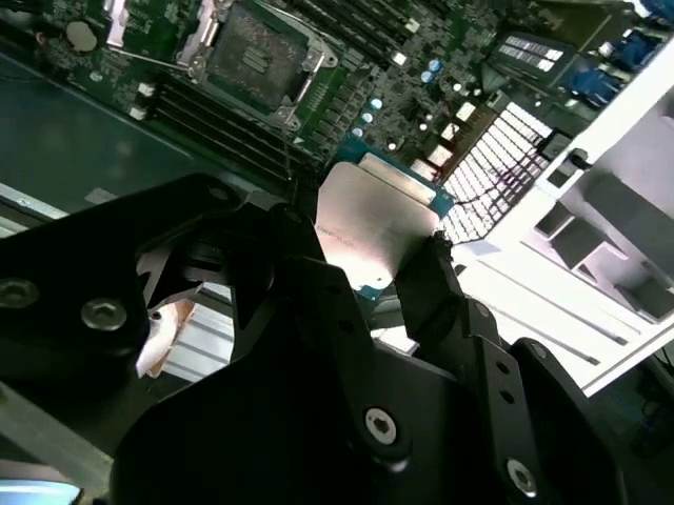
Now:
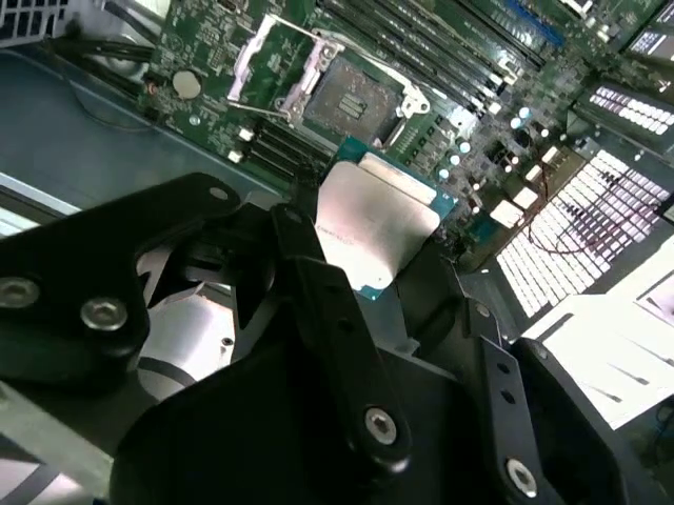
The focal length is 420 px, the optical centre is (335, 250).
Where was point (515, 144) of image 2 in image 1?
[430, 101]
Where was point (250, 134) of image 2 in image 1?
[150, 89]
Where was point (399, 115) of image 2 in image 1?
[305, 69]
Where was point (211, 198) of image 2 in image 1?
on the gripper
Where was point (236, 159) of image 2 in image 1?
[139, 116]
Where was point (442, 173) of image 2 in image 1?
[356, 131]
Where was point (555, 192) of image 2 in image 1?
[468, 148]
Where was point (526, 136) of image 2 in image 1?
[438, 90]
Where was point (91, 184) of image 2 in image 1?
out of view
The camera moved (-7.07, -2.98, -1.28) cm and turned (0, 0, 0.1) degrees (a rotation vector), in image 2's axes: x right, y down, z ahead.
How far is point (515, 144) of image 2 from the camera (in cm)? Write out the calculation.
Same point in image 1: (430, 101)
Lens distortion: small
Without the rotation = (430, 101) rotated by (0, 0, -0.1) degrees = (430, 101)
Parallax in x = 430 - 515 = -85 px
Pixels from centre = 430 - 335 = 95 px
Depth = (focal length × move right - pixels from centre × move ahead) / parallax = (420 × (-7.07) - 95 × (-1.28)) / (-85) = (-2969.4 - (-121.6)) / (-85) = -2847.8 / (-85) = 33.5 cm
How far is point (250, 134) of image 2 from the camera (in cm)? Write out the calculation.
Same point in image 1: (150, 89)
Lens distortion: small
Without the rotation = (150, 89) rotated by (0, 0, -0.1) degrees = (150, 89)
Parallax in x = 150 - 250 = -100 px
Pixels from centre = 150 - 335 = -185 px
Depth = (focal length × move right - pixels from centre × move ahead) / parallax = (420 × (-7.07) - (-185) × (-1.28)) / (-100) = (-2969.4 - 236.8) / (-100) = -3206.2 / (-100) = 32.1 cm
